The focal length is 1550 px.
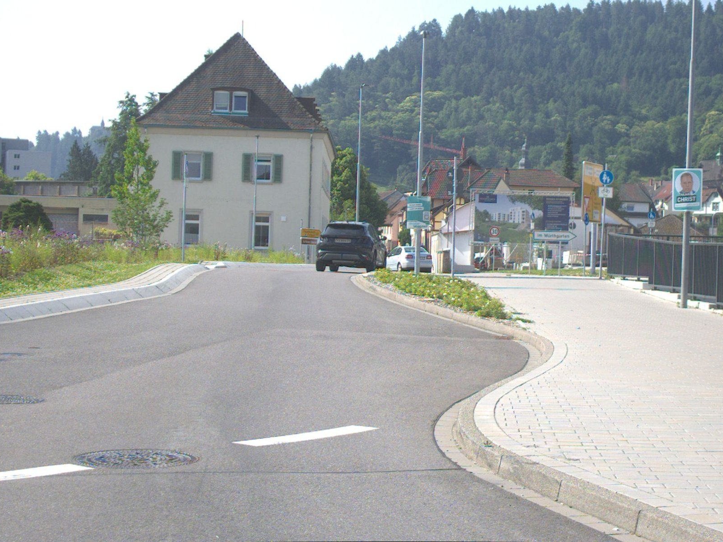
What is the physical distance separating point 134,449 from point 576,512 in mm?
3419

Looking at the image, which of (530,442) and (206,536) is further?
(530,442)

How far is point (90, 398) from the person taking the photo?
1323cm

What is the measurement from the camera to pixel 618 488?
8.50m

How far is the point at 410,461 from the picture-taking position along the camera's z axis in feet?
33.7

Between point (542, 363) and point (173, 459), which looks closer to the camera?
point (173, 459)

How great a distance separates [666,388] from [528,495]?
17.8 feet

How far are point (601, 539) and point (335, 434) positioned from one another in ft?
13.2

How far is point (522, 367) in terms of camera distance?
17390mm

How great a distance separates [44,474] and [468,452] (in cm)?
296

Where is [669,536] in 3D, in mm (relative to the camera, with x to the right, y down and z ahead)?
(1520, 1300, 7623)

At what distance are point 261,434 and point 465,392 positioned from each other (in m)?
3.57

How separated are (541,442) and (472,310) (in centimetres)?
1532

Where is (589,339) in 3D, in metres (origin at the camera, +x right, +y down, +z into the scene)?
(2.97, 0.90, 20.20)

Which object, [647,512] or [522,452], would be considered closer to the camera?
[647,512]

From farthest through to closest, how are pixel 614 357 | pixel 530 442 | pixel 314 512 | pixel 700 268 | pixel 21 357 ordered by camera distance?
pixel 700 268 → pixel 614 357 → pixel 21 357 → pixel 530 442 → pixel 314 512

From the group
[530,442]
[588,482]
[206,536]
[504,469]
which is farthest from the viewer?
[530,442]

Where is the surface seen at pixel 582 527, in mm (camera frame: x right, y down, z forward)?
(1137, 1308, 7946)

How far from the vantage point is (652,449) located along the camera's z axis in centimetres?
1016

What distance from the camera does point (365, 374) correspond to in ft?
51.8

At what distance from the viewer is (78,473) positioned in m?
9.43

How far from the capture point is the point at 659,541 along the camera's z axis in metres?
7.66

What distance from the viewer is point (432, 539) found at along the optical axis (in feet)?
25.1
